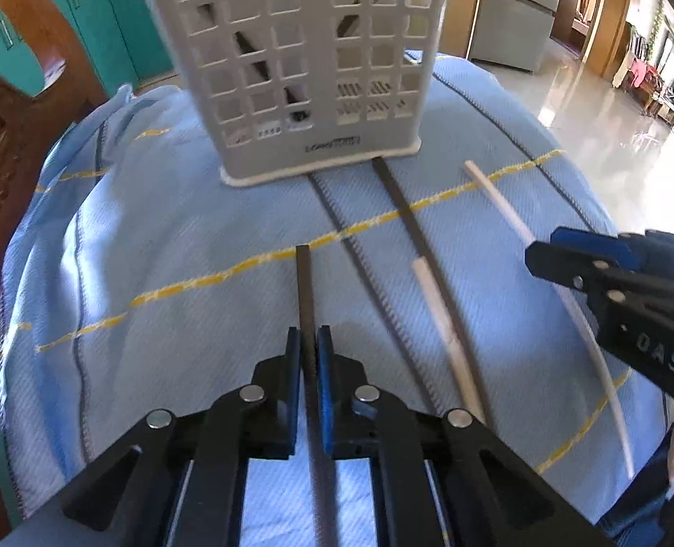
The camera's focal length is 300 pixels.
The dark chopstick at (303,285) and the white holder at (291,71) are 4.1 inches apart.
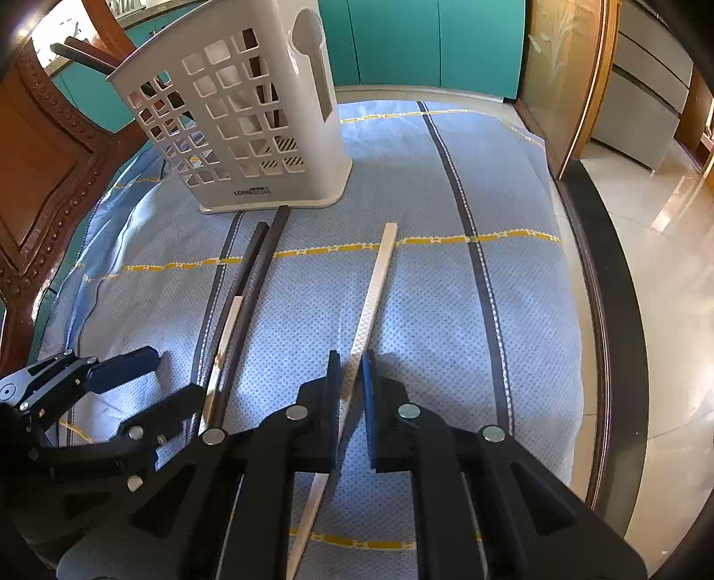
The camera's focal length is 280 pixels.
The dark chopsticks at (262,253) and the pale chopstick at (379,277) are 3.1 inches apart.
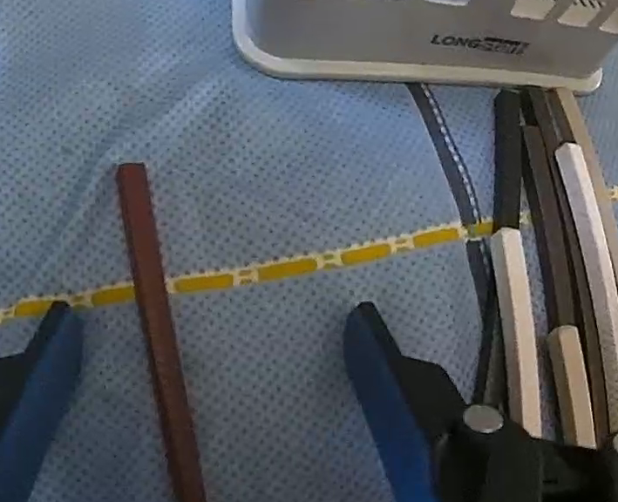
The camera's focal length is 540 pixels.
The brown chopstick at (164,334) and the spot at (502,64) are 5.1 inches apart.
